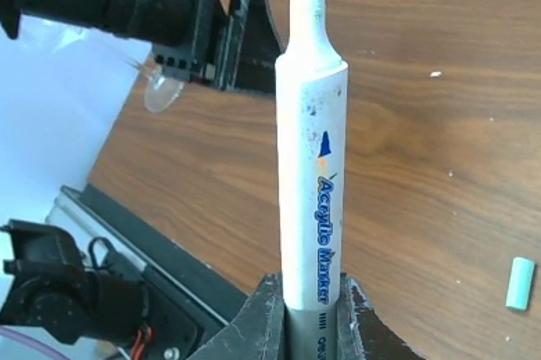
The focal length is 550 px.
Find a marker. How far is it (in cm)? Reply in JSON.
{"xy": [311, 69], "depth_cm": 9.1}
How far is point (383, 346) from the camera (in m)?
0.095
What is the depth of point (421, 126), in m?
0.415
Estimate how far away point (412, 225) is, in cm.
39.3
